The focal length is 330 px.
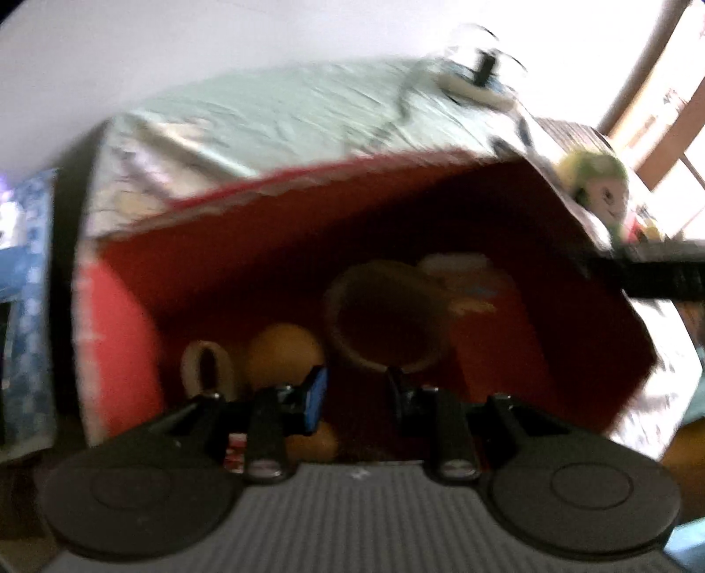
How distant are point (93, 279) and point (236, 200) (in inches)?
3.26

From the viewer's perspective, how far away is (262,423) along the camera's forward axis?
0.075 metres

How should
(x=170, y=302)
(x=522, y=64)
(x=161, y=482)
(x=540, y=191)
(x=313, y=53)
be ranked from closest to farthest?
(x=161, y=482) → (x=170, y=302) → (x=540, y=191) → (x=313, y=53) → (x=522, y=64)

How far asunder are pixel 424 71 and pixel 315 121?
31.8cm

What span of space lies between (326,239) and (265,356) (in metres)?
0.083

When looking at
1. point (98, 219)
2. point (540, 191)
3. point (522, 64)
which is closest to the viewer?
point (540, 191)

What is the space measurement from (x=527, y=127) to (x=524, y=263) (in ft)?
0.637

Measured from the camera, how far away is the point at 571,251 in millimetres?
198

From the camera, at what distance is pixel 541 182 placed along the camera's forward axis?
0.210 m

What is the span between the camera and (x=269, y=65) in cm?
45.6

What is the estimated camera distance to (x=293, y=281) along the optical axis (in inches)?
9.34

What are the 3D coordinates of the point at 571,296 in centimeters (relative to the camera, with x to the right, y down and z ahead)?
(15.9, 0.3, 21.5)

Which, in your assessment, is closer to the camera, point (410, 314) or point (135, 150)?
point (410, 314)

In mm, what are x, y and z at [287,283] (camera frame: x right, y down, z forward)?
(-56, -7, 238)

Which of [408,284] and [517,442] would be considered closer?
[517,442]

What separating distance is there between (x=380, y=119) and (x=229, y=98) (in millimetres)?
234

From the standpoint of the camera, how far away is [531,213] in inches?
9.04

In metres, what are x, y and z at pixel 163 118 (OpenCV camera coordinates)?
(-0.295, -0.256, 0.366)

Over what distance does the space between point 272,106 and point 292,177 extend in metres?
0.341

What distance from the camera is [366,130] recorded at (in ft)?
1.350

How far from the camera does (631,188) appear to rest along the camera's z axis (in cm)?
25.4

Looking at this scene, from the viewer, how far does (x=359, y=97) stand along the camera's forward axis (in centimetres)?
45.7
